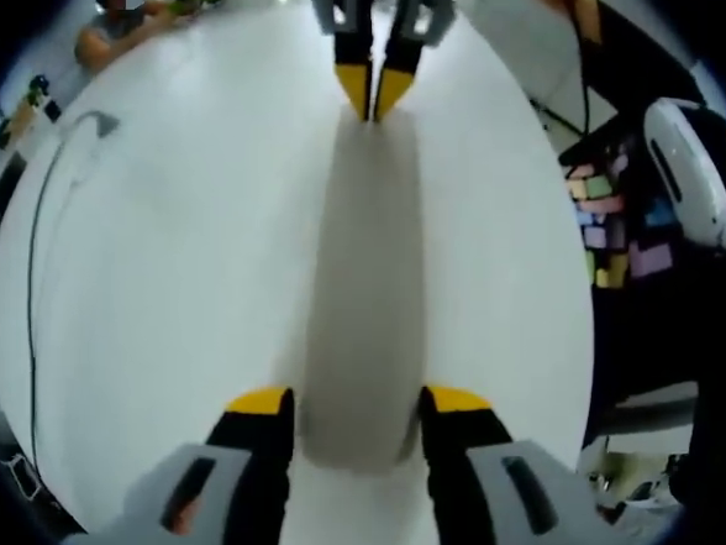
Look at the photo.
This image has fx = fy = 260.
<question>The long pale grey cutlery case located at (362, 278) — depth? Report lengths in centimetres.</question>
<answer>About 13.4 cm from the camera.</answer>
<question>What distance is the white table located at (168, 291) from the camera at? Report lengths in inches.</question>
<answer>5.3 in.</answer>
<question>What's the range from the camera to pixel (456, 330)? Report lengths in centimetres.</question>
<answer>Depth: 14.9 cm.</answer>
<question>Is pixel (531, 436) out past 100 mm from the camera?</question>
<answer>yes</answer>
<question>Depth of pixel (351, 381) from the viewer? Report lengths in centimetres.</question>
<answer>Maybe 11.6 cm.</answer>
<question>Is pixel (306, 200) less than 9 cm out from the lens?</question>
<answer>no</answer>
